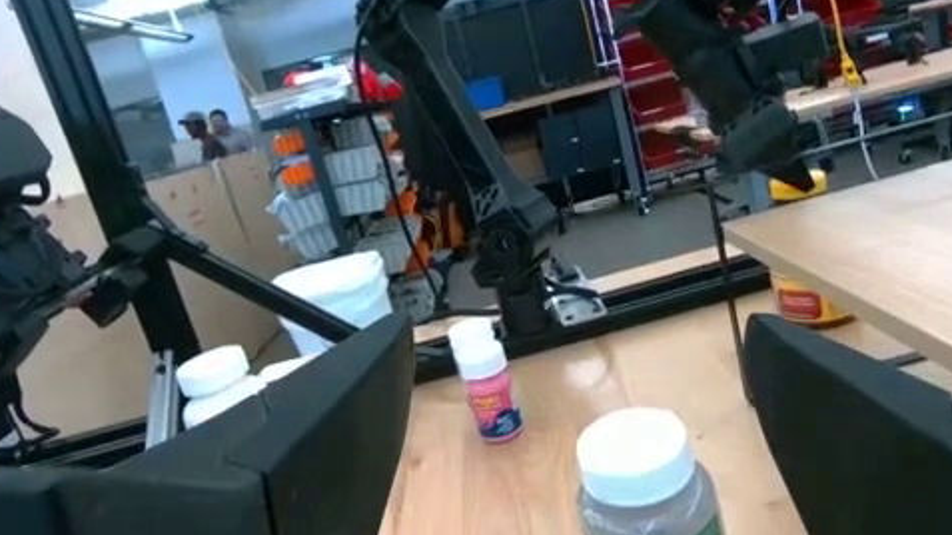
Printed on a clear overhead transparency and flipped over, which side of the pink bottle at pixel x=476, y=344 would the white cap at pixel x=635, y=456 show up on, left or right?
1. right 2. left
-> 2. left
Suppose the pink bottle at pixel x=476, y=344 is pushed on its right side, camera view. Does it slide toward the white cap at pixel x=635, y=456?
1. no 2. yes
-> 1. no
